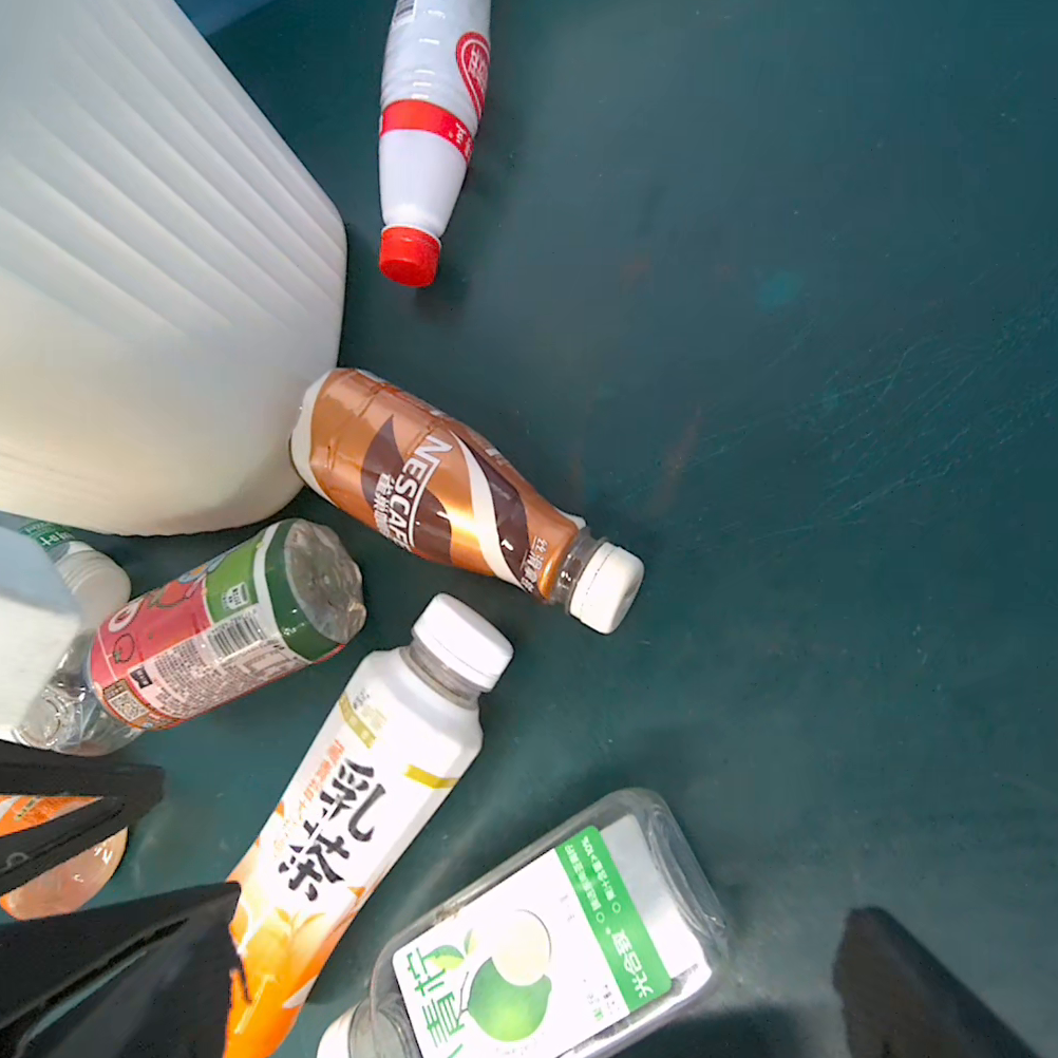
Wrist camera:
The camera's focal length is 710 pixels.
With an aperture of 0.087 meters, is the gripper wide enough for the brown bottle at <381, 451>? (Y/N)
Y
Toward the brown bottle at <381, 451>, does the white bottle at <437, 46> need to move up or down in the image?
down
